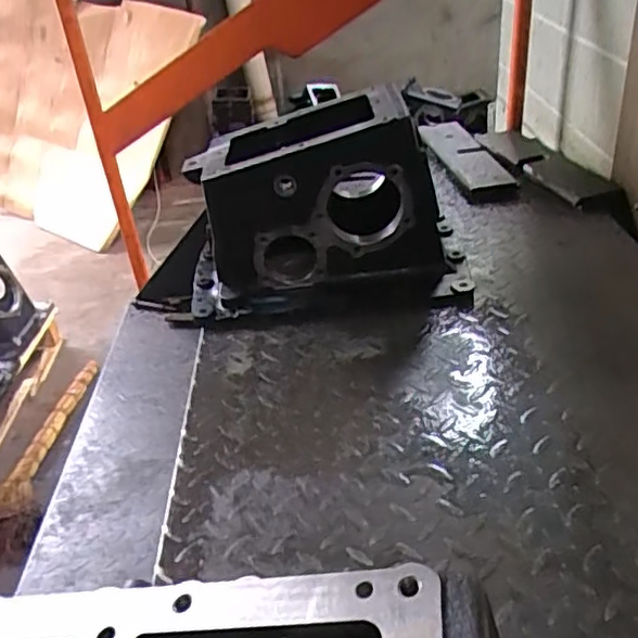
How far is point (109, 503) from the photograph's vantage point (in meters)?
1.012

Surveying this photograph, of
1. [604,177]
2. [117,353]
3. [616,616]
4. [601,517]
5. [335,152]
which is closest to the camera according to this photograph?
[616,616]

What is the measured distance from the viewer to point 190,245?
1327 mm

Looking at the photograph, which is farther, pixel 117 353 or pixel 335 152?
pixel 117 353

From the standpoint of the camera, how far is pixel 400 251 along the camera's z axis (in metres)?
0.887

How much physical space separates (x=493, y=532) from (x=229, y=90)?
2259 mm

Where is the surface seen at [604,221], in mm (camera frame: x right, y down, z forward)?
(425, -144, 985)

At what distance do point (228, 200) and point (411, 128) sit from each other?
0.818 feet

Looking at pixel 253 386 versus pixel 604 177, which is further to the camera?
pixel 604 177

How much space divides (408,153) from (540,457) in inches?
15.55

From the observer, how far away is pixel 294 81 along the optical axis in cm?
257.9

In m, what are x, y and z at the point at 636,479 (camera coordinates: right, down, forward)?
(0.288, 0.145, 0.601)

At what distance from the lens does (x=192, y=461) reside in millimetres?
676

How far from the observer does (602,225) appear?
0.980m

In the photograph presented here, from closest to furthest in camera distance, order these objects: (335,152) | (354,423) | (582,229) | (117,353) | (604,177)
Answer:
(354,423) < (335,152) < (582,229) < (604,177) < (117,353)

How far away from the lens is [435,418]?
68.8 centimetres

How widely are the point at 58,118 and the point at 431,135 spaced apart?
6.425 feet

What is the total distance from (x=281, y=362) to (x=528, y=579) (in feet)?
1.225

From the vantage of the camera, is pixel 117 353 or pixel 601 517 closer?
pixel 601 517

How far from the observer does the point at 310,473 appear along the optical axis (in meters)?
0.646

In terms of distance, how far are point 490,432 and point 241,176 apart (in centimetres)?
43.3

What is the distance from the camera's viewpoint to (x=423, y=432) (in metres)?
0.677

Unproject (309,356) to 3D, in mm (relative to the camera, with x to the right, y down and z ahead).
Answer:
(-11, 45, 800)
